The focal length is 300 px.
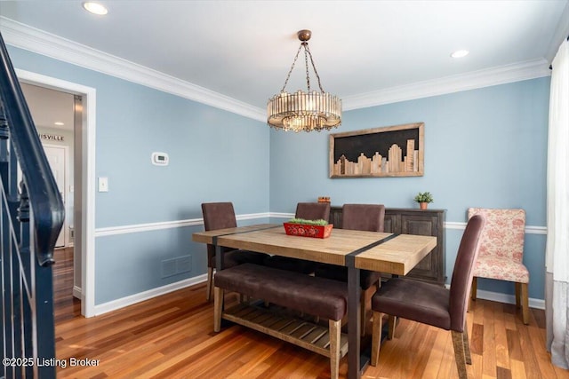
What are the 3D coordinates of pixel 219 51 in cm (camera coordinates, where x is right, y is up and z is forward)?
(-60, 127, 271)

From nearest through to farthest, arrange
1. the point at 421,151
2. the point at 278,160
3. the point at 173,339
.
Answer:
the point at 173,339 → the point at 421,151 → the point at 278,160

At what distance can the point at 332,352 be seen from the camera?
1.78 meters

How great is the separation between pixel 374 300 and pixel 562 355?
4.23 feet

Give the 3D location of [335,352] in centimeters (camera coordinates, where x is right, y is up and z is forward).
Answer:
(31, -98, 178)

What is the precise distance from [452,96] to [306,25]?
209 centimetres

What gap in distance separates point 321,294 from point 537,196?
8.47ft

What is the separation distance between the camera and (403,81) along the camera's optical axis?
347 centimetres

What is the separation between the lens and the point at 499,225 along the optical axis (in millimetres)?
3027

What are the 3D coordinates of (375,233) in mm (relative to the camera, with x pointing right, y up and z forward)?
(809, -395, 2633)

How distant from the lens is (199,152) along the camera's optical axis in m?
3.73

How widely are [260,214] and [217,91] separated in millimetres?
1960

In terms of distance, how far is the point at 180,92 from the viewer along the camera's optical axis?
3.47m

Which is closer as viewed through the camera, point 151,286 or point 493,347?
point 493,347

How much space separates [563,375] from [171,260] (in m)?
3.41

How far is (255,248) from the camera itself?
221 cm

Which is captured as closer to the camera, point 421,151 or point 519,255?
point 519,255

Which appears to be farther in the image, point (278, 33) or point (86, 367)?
point (278, 33)

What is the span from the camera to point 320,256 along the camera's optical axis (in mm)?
1890

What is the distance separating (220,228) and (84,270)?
50.2 inches

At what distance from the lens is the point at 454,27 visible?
2.32m

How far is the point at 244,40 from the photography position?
8.24 ft

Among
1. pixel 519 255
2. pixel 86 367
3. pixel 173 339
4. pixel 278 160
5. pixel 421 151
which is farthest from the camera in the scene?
pixel 278 160
